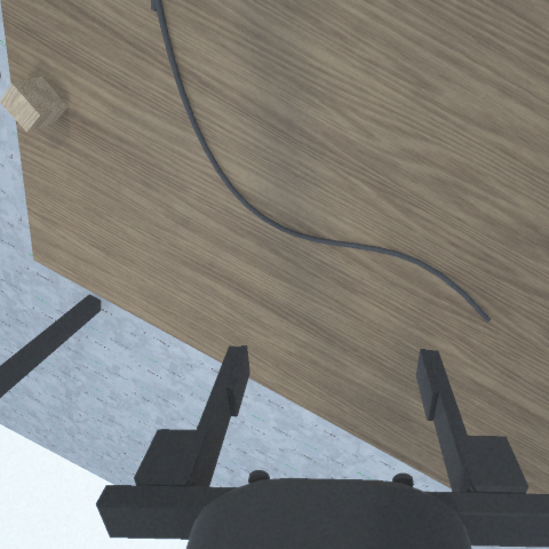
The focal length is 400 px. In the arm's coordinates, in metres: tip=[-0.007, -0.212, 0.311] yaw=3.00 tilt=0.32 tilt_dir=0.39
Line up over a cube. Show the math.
Cube: pixel (33, 103)
Spot straight below the gripper: (415, 154)
Offset right in the picture ≈ -0.373 m
Offset up in the picture ≈ 0.015 m
Picture right, in the arm's axes = (cos(yaw), sin(yaw)) = (cos(3.00), sin(3.00)) = (-0.990, 0.141)
Picture up, in the arm's axes = (-sin(yaw), cos(yaw)) = (-0.141, -0.990)
Move = offset right · picture right + offset up · picture up = -0.373 · (-0.990, 0.141) + 0.015 · (-0.141, -0.990) = (0.367, -0.067) m
Target = tip + move = (-0.007, -0.212) + (0.367, -0.067) = (0.360, -0.279) m
Distance to move = √(0.367² + (-0.067)²) = 0.373 m
Lined up to begin with (within 0.02 m)? 0.373 ≥ 0.02, so no
